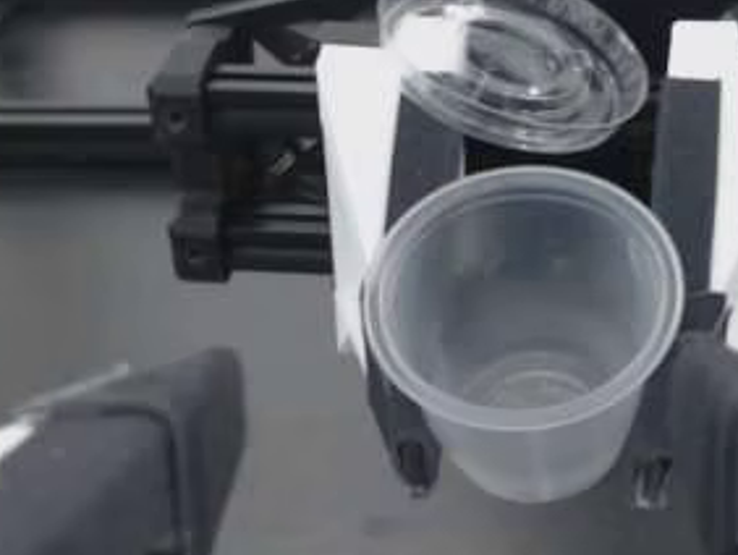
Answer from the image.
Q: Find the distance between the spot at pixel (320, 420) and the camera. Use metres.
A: Depth: 0.539m.
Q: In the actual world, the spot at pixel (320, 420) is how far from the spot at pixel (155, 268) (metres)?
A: Around 0.123m.
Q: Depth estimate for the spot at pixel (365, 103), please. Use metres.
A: Maybe 0.280m.
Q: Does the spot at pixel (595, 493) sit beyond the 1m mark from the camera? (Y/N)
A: N
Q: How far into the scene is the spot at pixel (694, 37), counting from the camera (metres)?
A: It's 0.281m away.
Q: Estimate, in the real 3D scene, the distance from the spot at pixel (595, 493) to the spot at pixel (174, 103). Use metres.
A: About 0.238m.
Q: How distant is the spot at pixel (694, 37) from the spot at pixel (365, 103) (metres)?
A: It comes to 0.056m.
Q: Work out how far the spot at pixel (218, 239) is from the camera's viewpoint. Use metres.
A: Depth: 0.315m.
